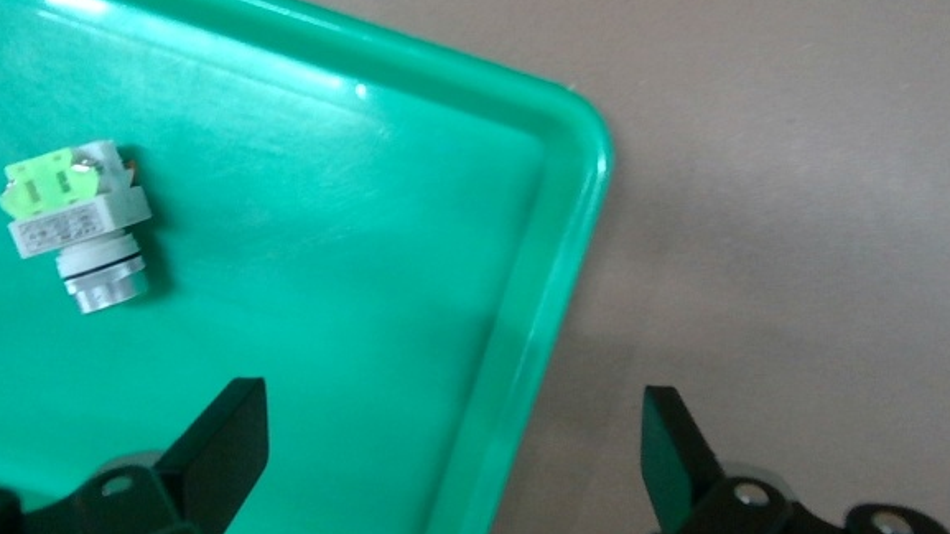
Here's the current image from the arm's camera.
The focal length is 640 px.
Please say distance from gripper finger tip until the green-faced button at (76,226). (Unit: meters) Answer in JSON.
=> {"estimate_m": 0.165}
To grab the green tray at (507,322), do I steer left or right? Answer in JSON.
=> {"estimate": "right"}
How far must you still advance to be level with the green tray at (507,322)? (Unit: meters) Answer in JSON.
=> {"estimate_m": 0.101}
